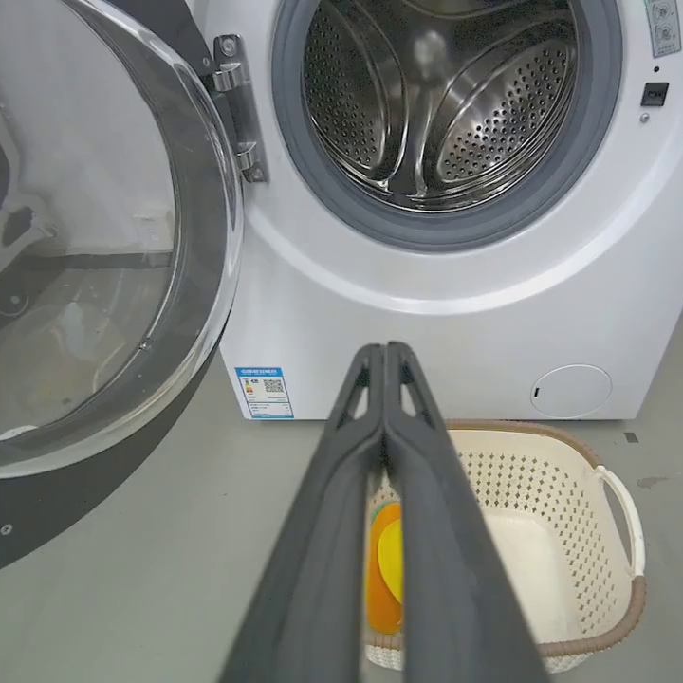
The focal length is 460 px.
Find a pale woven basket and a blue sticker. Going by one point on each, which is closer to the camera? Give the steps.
Pale woven basket: pixel (541, 477), depth ~ 56.7 cm
Blue sticker: pixel (263, 385), depth ~ 68.4 cm
Compare the depths: 56.7 < 68.4
Closer: pale woven basket
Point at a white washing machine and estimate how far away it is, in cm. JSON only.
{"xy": [457, 96], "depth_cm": 77.7}
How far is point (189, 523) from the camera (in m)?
0.636
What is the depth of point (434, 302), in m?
0.592
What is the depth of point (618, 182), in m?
0.493
